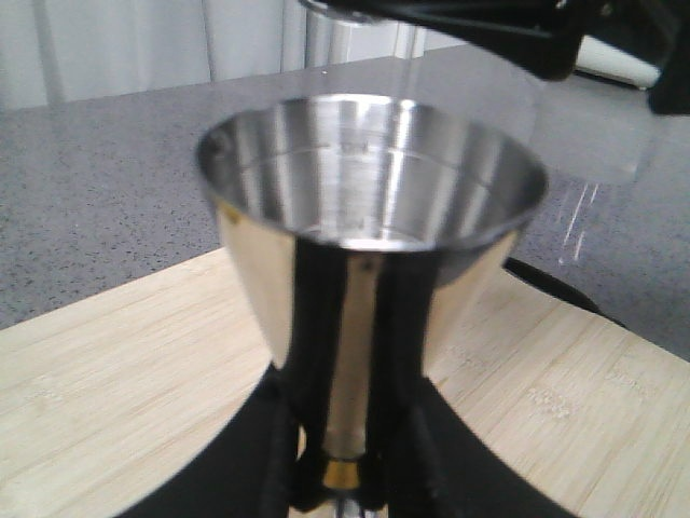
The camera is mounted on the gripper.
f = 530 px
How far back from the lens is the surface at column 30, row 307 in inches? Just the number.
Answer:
11.0
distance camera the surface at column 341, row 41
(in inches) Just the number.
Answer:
31.3
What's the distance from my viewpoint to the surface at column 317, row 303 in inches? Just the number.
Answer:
2.6
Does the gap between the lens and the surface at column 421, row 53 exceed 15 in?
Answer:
Yes
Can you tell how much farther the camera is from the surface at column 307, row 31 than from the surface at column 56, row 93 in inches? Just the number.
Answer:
7.9
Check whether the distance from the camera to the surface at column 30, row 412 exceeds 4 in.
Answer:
Yes
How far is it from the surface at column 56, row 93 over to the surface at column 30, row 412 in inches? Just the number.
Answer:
17.1
